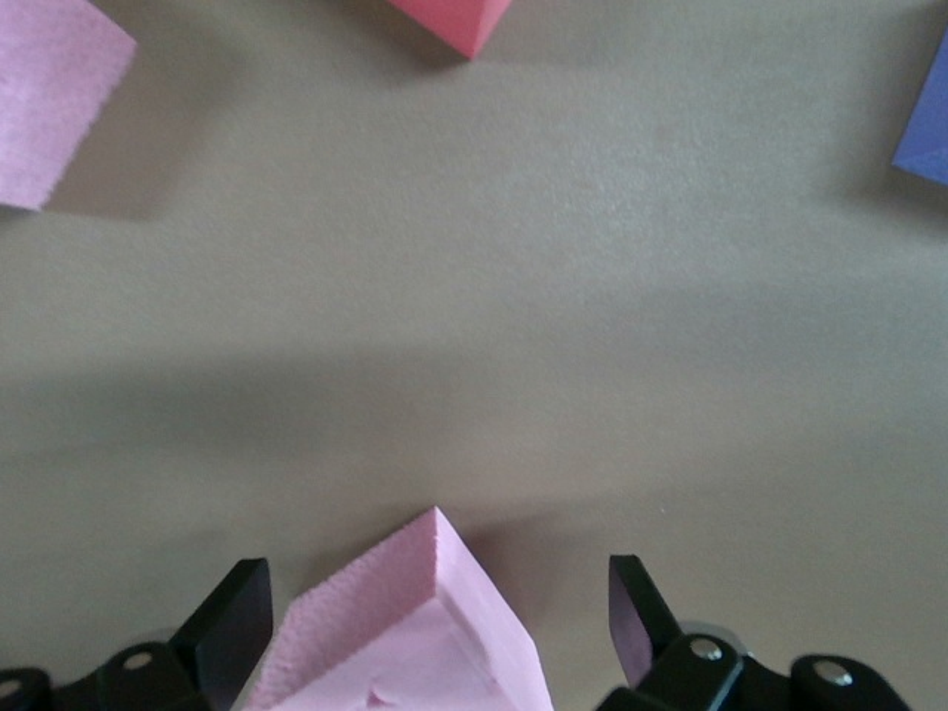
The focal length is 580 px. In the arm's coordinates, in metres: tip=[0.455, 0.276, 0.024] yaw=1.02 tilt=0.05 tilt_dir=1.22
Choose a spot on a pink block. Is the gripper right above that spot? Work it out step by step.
Pink block: at (409, 630)
Going straight down, the gripper lands at: (439, 566)
Error right in the image ≈ -0.007 m
Error up in the image ≈ -0.002 m
Image right, in the arm's axes = (cos(yaw), sin(yaw)) = (cos(1.02), sin(1.02)) = (0.523, 0.852)
Image up, in the arm's axes = (-sin(yaw), cos(yaw)) = (-0.852, 0.523)
Move = error right × image right + error up × image up = -0.007 × (0.523, 0.852) + (-0.002) × (-0.852, 0.523) = (-0.002, -0.007) m
Target = tip + move = (0.455, 0.276) + (-0.002, -0.007) = (0.453, 0.269) m
Length of the move = √((-0.002)² + (-0.007)²) = 0.007 m
Lined up (within 0.02 m)? 0.007 < 0.02, so yes
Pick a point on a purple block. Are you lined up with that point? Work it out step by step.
Purple block: at (923, 148)
Going straight down, the gripper lands at: (439, 566)
Error right in the image ≈ 0.155 m
Error up in the image ≈ 0.121 m
Image right, in the arm's axes = (cos(yaw), sin(yaw)) = (cos(1.02), sin(1.02)) = (0.523, 0.852)
Image up, in the arm's axes = (-sin(yaw), cos(yaw)) = (-0.852, 0.523)
Move = error right × image right + error up × image up = 0.155 × (0.523, 0.852) + 0.121 × (-0.852, 0.523) = (-0.022, 0.195) m
Target = tip + move = (0.455, 0.276) + (-0.022, 0.195) = (0.433, 0.471) m
Length of the move = √((-0.022)² + 0.195²) = 0.196 m
Lined up (within 0.02 m)? 0.196 ≥ 0.02, so no
